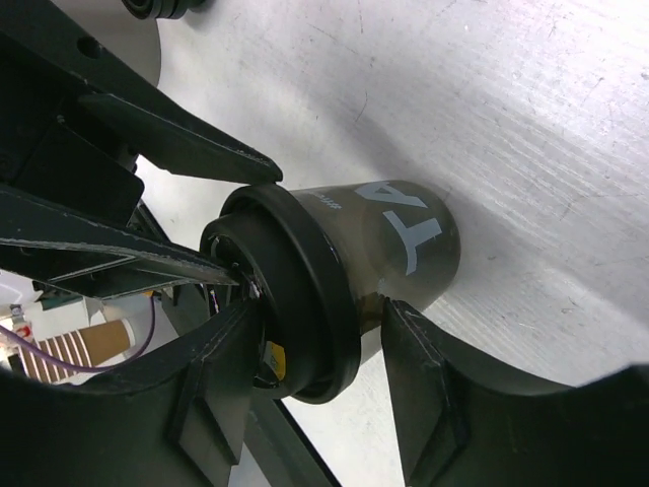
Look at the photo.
Could you check which is nearer to the camera, the point at (422, 195) or the point at (147, 206)?
point at (422, 195)
what is distance of the point at (370, 26) to the camera
(Unit: inches) Leave out the unit.
7.8
how much behind the point at (193, 367) is the point at (423, 40)
(Unit: inches) Leave out the unit.
3.8
How far off is the point at (333, 237) from whoever took this picture in inches? Leave out the unit.
5.4
Estimate how far from the lens the point at (135, 166) is. (Unit: inches) Leave out the unit.
7.9
dist the point at (422, 195) to the point at (423, 40) in inches? Leave out the unit.
2.8
Give an estimate of the distance between the point at (147, 206) and the point at (370, 26). (Unit: inches) Leave out the unit.
17.2
